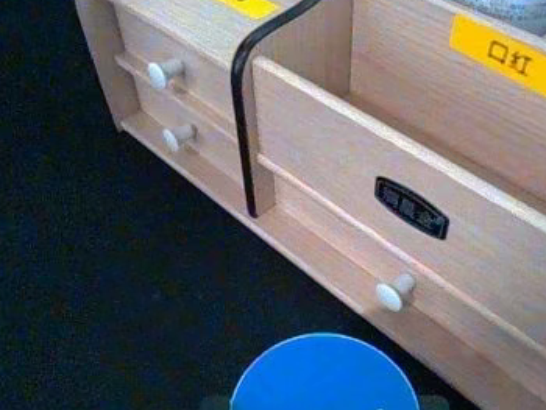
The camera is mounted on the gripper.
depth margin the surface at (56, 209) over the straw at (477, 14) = Straw not visible.
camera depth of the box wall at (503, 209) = 172 millimetres.
